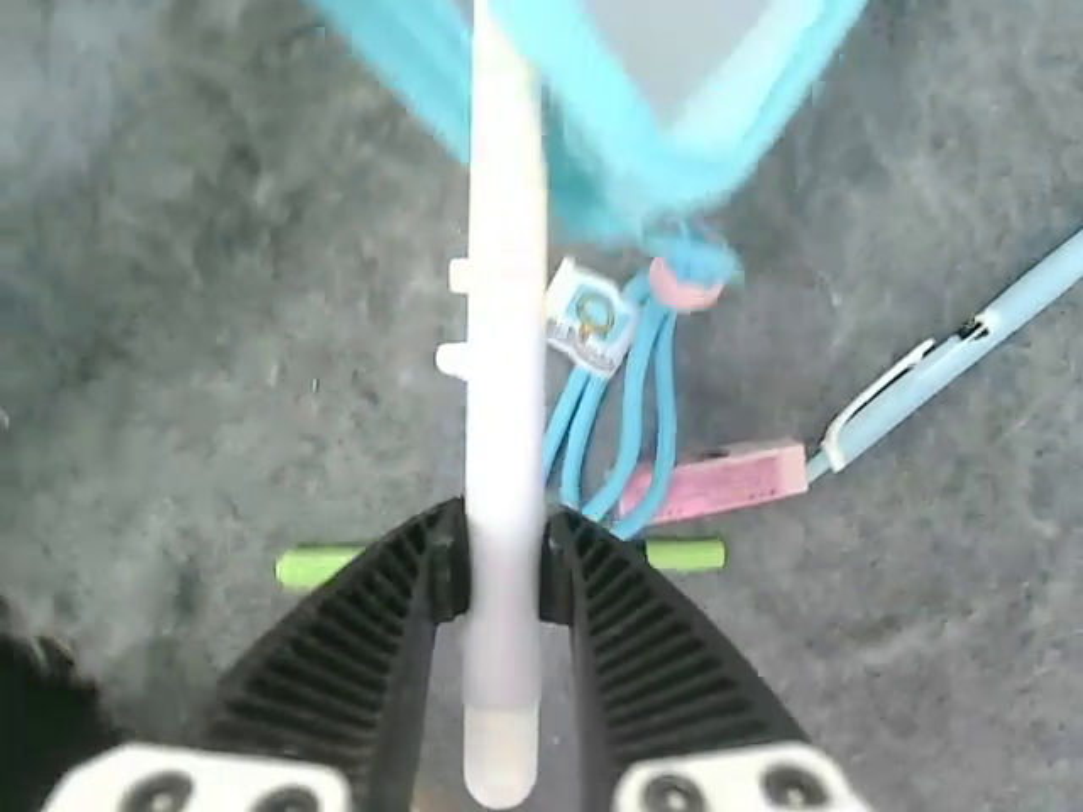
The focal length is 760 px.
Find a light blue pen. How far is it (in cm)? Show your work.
Position in the image: (934, 362)
Opposite edges: (932, 338), (960, 374)
Apparent size = √((960 − 932)² + (374 − 338)²) = 46 px
Actual size ≈ 1.4 cm
Depth = focal length × actual size ÷ apparent size = 760 × 1.4 ÷ 46 = 23.1 cm
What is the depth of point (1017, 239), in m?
0.23
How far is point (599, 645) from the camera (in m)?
0.10
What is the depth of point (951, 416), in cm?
24.5
